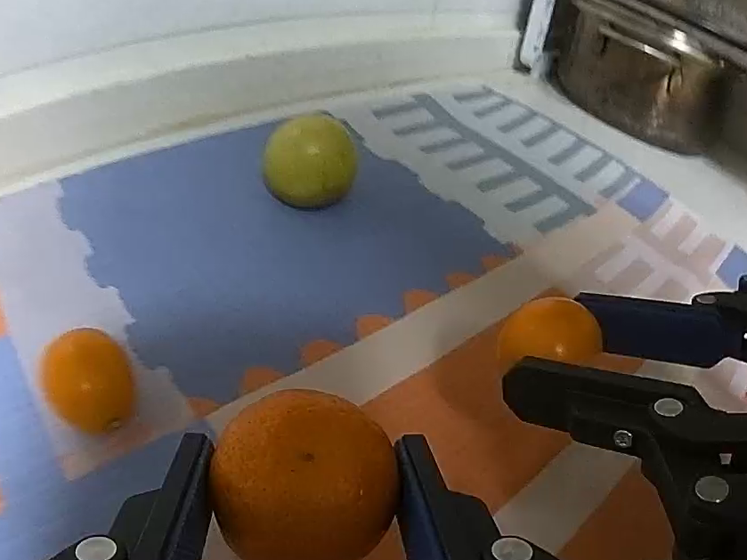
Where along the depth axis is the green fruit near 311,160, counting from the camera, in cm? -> 25.9 cm
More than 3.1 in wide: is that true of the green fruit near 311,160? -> No
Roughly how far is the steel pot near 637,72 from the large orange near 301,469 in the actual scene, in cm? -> 47.9 cm
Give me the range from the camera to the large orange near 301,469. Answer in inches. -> 3.9 in
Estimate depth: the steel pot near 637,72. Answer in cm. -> 38.7 cm
